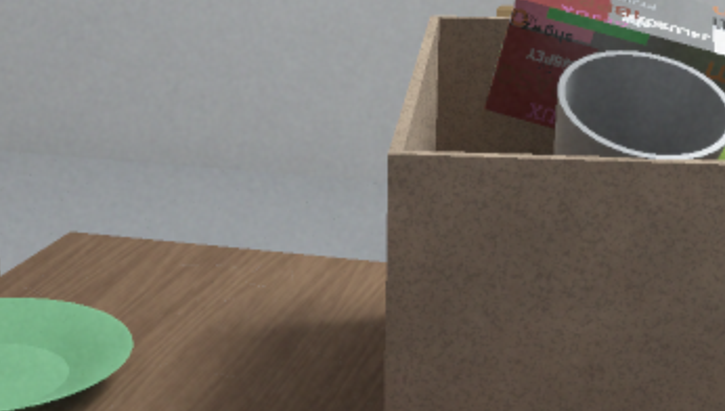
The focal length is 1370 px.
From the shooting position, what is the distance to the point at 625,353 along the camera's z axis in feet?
1.976

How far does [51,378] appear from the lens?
885 millimetres

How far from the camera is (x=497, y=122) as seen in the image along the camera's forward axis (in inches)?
37.78

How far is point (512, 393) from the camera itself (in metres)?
0.613

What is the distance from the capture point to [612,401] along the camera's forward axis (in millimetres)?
609

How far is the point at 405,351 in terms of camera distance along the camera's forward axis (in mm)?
612

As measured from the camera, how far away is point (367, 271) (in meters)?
1.103

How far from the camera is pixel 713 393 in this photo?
0.604m

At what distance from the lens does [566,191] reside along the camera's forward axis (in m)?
0.584
